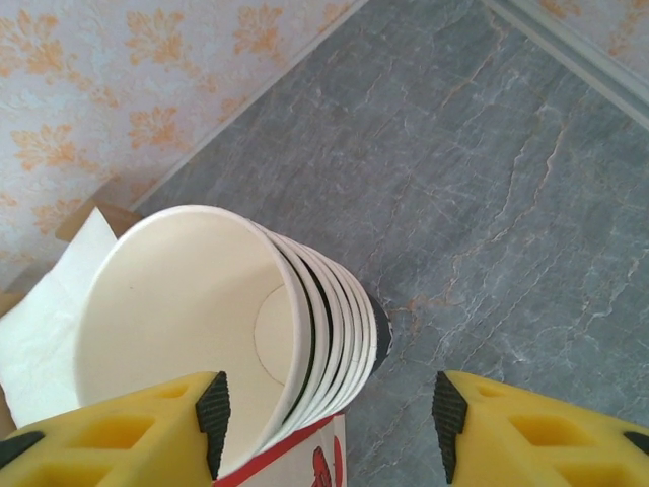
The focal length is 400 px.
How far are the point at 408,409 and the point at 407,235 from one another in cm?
13.2

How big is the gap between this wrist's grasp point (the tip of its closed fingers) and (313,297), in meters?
0.054

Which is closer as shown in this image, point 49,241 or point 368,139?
point 368,139

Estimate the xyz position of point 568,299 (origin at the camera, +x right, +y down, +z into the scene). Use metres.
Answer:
(0.166, 0.041, 0.272)

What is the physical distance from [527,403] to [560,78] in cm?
31.6

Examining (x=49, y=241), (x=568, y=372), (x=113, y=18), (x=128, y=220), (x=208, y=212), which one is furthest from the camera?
(x=49, y=241)

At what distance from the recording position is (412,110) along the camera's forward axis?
1.130ft

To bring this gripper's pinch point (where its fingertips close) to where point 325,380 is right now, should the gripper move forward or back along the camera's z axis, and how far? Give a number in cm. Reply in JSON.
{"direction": "forward", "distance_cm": 5.1}

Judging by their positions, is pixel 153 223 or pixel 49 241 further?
pixel 49 241

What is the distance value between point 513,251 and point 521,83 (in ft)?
0.450

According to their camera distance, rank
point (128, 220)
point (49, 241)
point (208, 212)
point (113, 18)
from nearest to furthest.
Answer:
point (208, 212)
point (113, 18)
point (128, 220)
point (49, 241)

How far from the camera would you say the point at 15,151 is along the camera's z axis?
0.345 meters

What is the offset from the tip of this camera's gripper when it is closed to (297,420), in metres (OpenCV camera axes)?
(-0.011, 0.025, 0.040)

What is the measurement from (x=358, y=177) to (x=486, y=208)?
0.109 meters

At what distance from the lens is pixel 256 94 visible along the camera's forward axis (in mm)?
429

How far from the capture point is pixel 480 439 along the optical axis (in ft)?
0.218

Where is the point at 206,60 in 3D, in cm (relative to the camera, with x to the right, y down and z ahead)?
(-11.7, -17.2, 37.7)

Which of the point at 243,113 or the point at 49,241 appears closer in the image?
the point at 243,113

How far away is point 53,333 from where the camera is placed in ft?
1.247

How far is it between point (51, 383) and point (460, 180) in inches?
16.08

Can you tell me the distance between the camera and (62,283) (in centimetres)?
39.4

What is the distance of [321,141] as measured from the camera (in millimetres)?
369

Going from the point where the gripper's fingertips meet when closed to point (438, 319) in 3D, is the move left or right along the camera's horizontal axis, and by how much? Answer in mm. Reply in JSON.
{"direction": "right", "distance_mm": 83}

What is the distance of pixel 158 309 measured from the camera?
168 millimetres

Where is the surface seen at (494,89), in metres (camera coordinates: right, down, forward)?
(0.136, -0.123, 0.322)

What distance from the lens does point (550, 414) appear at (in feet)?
0.227

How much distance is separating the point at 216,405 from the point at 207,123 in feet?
1.309
